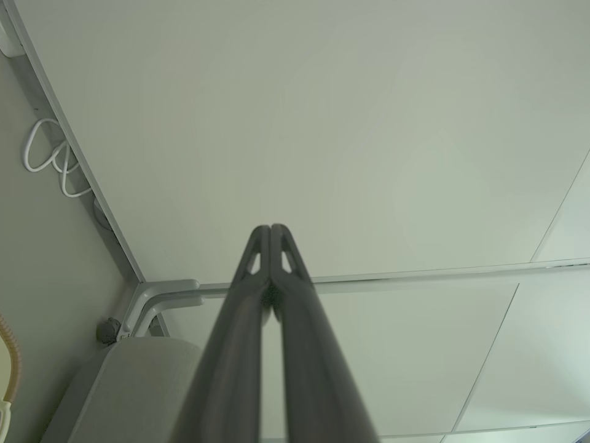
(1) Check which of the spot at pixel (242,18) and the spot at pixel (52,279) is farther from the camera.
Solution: spot at pixel (52,279)
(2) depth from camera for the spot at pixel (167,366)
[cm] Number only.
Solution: 62.5
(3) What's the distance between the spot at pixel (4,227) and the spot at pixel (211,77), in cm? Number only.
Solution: 49.6
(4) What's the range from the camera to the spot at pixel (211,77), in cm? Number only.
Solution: 57.7
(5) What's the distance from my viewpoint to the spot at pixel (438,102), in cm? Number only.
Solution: 63.0
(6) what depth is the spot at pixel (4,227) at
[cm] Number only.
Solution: 52.9
